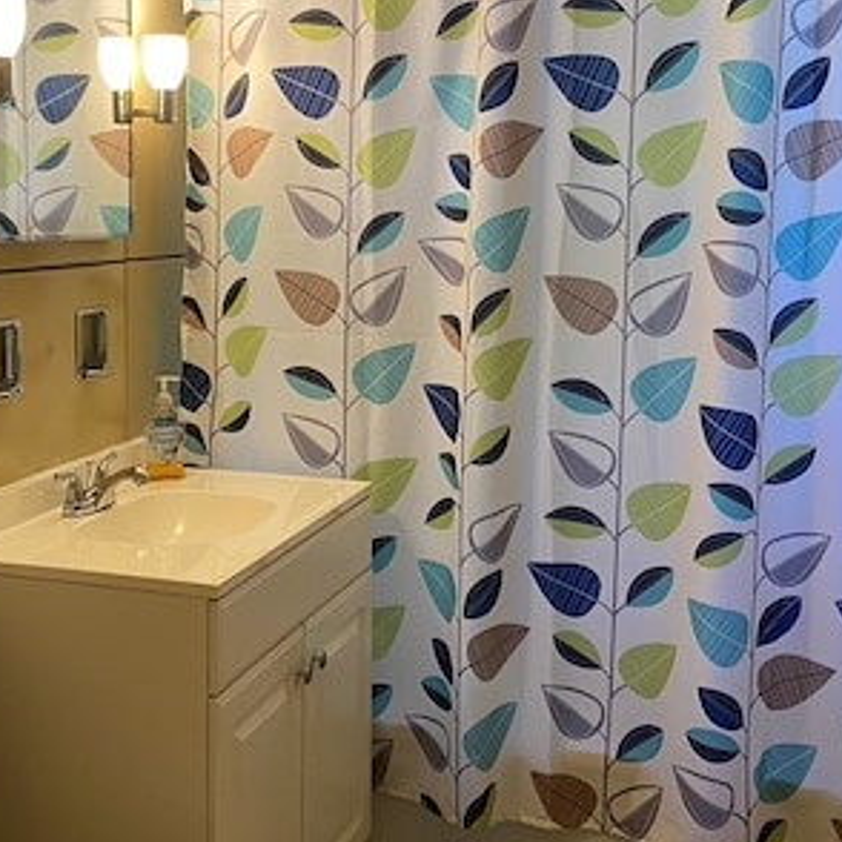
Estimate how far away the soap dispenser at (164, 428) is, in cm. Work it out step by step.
Edges: (164, 375), (165, 479)
True size ≈ 19.3 cm
Apparent size = √((165 - 164)² + (479 - 375)²) = 104 px
Focal length ≈ 1370 px
Depth = focal length × true size / apparent size = 1370 × 19.3 / 104 = 254.2 cm
